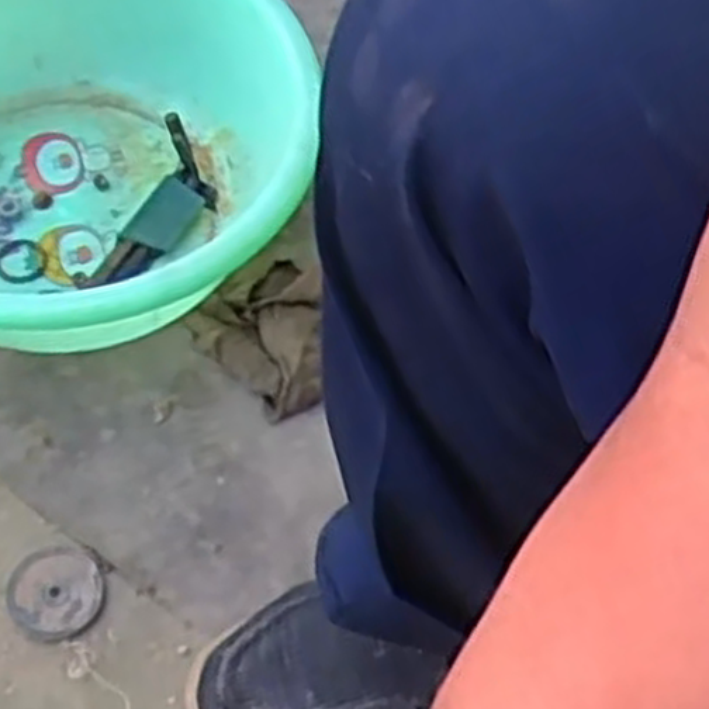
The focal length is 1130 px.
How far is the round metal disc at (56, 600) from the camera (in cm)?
69.5
